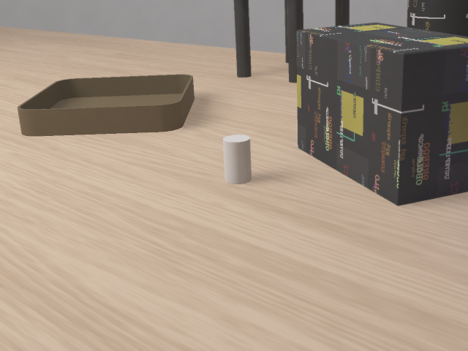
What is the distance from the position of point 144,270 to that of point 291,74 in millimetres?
435

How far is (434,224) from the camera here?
0.336 metres

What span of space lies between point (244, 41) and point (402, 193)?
408mm

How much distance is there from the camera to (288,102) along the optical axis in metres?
0.614

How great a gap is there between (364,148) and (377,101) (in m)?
0.033

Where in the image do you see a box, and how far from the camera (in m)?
(386, 107), 0.355 m

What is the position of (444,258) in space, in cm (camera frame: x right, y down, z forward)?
(9.8, 3.8, 30.0)

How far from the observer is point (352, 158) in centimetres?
40.0

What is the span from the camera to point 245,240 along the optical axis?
0.328 metres

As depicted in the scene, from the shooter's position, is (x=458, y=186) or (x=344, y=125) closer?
(x=458, y=186)

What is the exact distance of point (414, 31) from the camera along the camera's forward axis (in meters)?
0.407

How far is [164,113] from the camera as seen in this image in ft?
1.733

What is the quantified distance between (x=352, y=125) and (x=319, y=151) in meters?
0.050

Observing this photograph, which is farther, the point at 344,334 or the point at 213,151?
the point at 213,151

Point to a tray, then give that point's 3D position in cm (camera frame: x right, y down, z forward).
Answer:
(109, 96), at (-12.7, -8.0, 65.9)

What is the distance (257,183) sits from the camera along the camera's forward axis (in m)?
0.406

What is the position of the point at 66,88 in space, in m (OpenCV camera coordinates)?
(-0.170, -0.089, 0.657)

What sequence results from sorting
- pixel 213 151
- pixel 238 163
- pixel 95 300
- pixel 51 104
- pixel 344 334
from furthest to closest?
1. pixel 51 104
2. pixel 213 151
3. pixel 238 163
4. pixel 95 300
5. pixel 344 334

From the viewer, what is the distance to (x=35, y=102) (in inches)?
22.93
